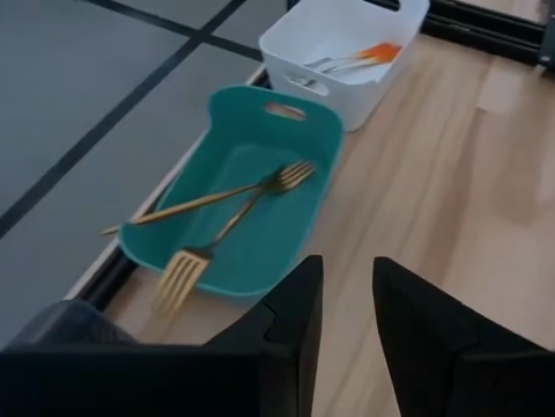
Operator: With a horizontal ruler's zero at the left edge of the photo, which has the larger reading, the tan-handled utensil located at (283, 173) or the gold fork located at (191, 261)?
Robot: The tan-handled utensil.
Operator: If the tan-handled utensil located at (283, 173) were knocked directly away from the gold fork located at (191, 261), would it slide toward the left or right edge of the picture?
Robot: Right.
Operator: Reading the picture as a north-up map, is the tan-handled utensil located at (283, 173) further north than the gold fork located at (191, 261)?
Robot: Yes.
